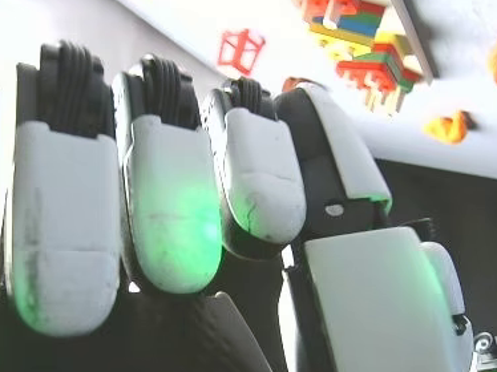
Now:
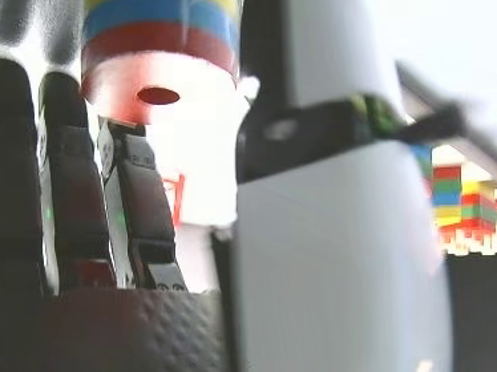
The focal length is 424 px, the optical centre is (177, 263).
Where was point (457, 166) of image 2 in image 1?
[382, 6]
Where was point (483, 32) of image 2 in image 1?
out of view
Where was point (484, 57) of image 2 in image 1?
out of view
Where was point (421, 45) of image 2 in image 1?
out of view
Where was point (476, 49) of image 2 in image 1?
out of view
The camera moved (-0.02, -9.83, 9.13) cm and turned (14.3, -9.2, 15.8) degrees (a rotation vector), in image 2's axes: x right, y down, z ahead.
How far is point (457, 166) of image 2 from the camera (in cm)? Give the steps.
Match in image 1: (382, 6)
Lens distortion: too large to triangulate
Depth ≈ 22.3 cm
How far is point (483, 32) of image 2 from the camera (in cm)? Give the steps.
Match in image 1: out of view, so can't triangulate
Depth ≈ 13.3 cm
